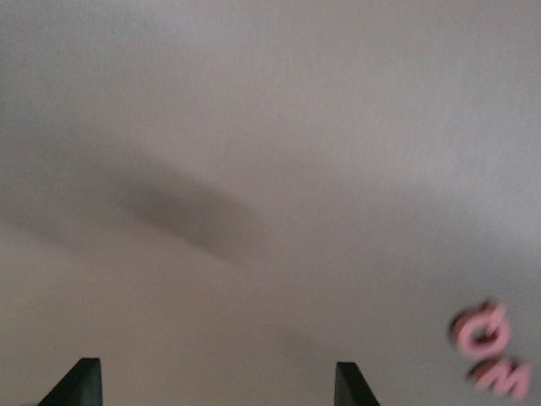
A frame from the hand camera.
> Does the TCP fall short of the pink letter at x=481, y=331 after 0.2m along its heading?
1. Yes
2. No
2.
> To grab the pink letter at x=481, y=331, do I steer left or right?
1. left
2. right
2.
